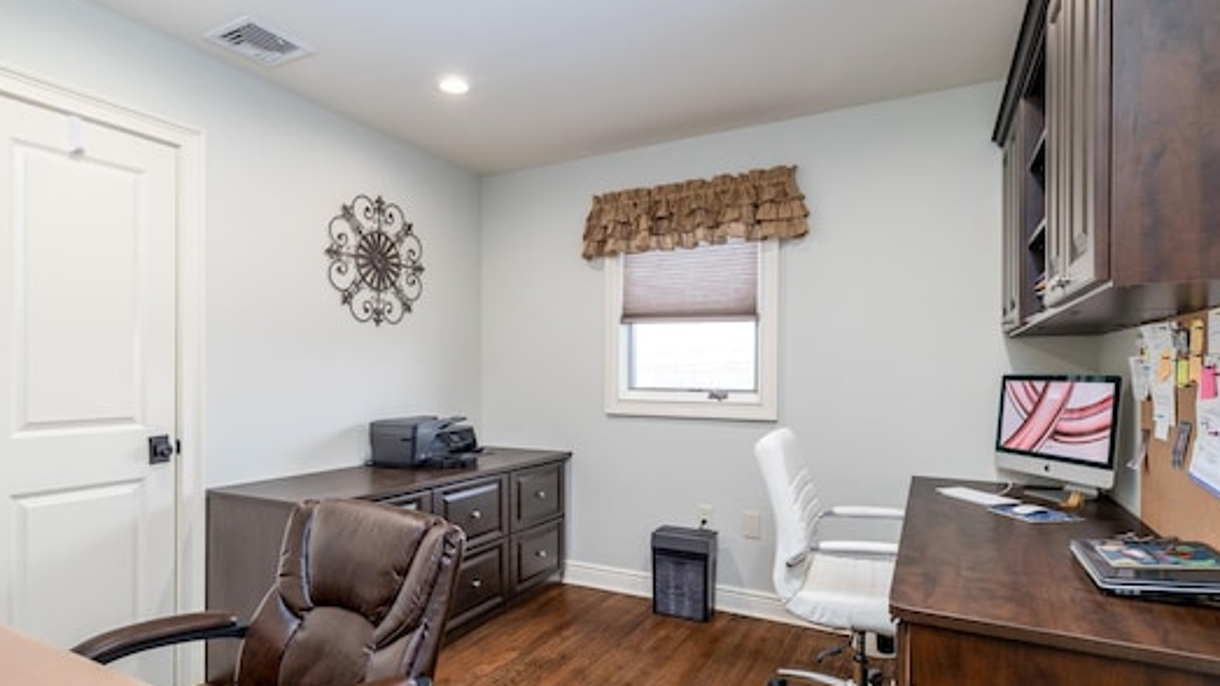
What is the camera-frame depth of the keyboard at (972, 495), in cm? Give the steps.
Edge pixels: (938, 487), (1015, 503)
True size across the view ≈ 30.9 cm
Apparent size = √((1015 - 938)² + (503 - 487)²) = 79 px
Focal length ≈ 650 px
Depth = focal length · true size / apparent size = 650 · 30.9 / 79 = 254.2 cm
